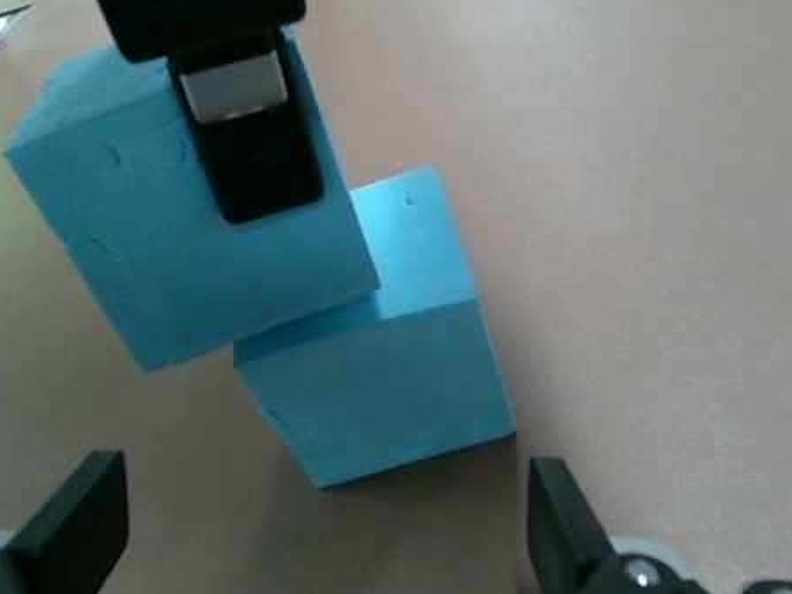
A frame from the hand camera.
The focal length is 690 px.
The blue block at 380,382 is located 25 mm from the end effector's fingertips.
